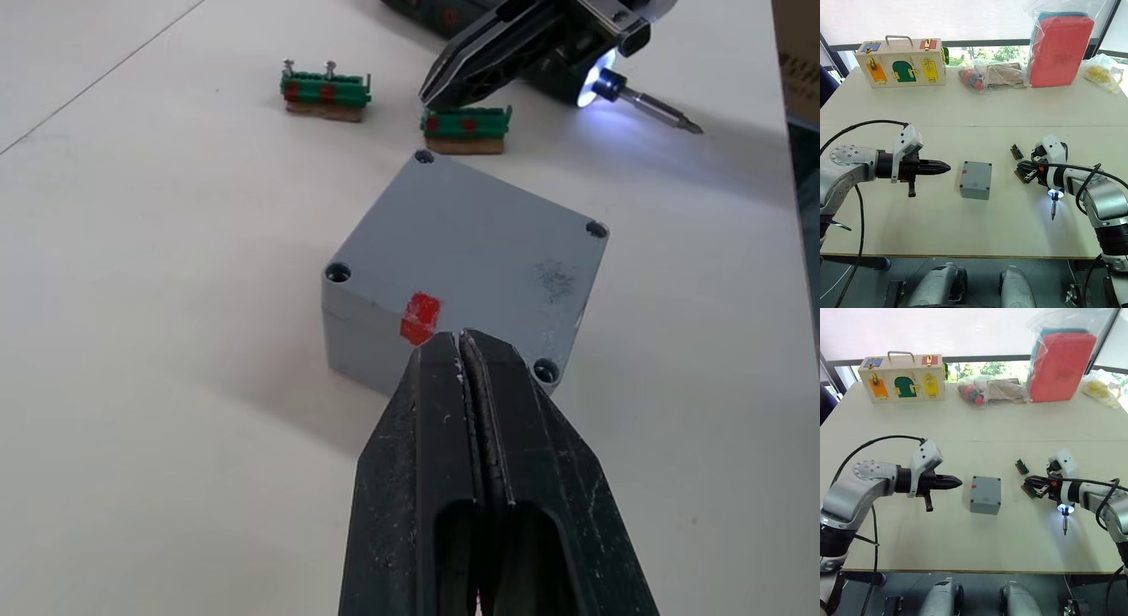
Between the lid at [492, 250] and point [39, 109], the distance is 24.2 cm.
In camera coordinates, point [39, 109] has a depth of 24.6 cm.
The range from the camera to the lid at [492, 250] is 15.8 cm.
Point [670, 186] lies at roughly 27.6 cm from the camera.
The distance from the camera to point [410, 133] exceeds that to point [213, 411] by 9.5 cm.
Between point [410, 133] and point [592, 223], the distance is 13.1 cm.
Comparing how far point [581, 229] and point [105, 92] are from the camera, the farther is point [105, 92].
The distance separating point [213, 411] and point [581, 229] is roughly 14.0 cm.
